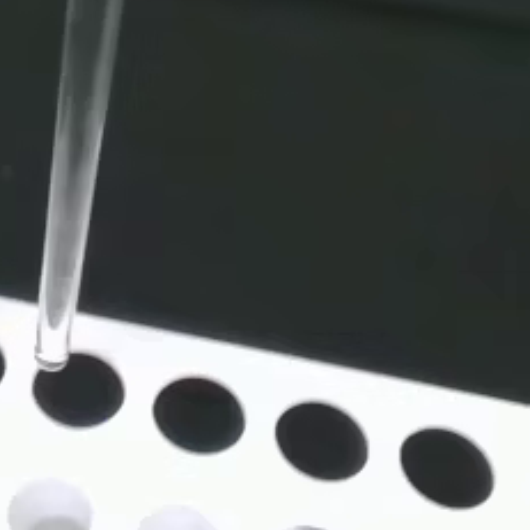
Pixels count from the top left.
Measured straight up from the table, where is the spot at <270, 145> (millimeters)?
0
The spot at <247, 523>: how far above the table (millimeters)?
88
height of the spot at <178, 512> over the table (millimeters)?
83
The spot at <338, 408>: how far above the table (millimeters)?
85
